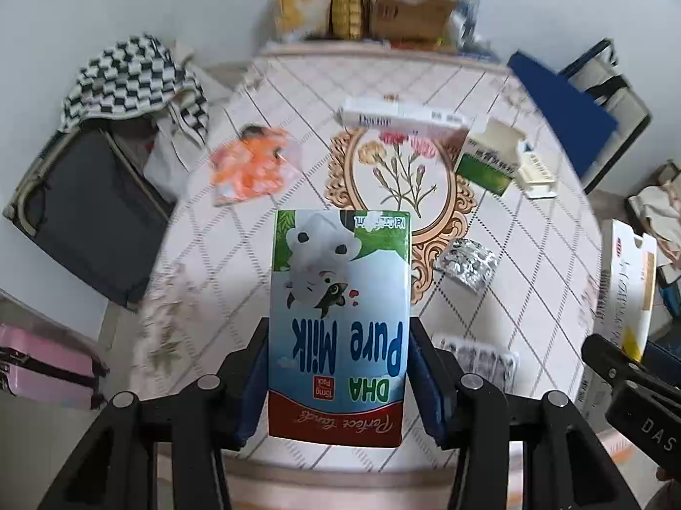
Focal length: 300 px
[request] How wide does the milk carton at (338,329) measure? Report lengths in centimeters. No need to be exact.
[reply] 5 cm
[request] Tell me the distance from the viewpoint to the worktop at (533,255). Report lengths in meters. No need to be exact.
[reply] 0.34 m
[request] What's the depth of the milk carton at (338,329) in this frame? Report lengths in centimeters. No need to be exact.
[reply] 9 cm
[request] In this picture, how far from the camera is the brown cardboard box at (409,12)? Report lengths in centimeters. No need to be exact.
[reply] 55 cm
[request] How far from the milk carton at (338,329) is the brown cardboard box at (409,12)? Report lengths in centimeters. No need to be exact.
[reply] 75 cm
